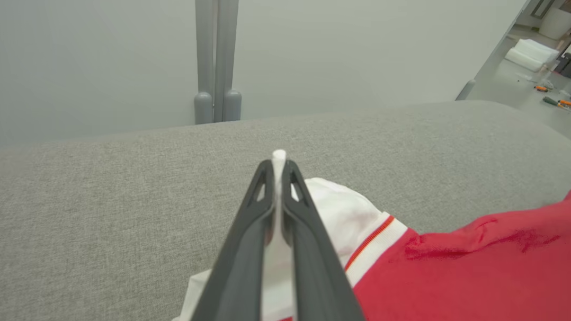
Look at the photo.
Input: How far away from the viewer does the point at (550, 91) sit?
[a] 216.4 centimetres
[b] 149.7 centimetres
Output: a
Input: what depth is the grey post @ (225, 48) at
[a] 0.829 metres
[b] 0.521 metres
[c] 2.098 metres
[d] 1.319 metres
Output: b
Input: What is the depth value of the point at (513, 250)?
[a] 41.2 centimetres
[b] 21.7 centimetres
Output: b
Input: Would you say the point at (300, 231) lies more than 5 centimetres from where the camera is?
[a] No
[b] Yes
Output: b
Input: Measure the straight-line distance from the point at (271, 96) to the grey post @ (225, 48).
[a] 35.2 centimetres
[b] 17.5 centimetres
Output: b
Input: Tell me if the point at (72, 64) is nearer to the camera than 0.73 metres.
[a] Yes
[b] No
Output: a
